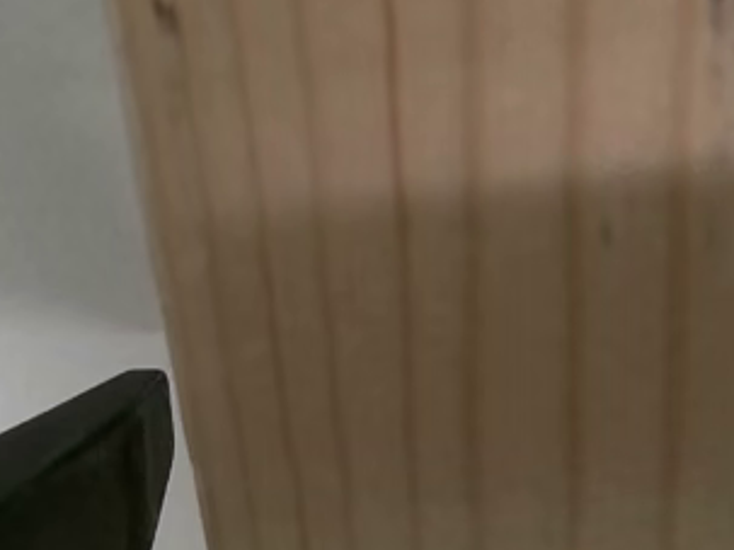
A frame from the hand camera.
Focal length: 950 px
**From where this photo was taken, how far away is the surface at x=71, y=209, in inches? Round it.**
Depth: 5 inches.

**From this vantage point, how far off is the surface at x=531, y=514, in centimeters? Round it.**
The surface at x=531, y=514 sits about 6 centimeters away.

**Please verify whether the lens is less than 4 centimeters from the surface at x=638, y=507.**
no

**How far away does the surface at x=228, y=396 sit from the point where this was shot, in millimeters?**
It's roughly 57 millimeters from the lens.

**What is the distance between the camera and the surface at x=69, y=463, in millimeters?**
Around 83 millimeters.

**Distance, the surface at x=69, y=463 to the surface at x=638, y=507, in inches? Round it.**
Estimated: 2 inches.

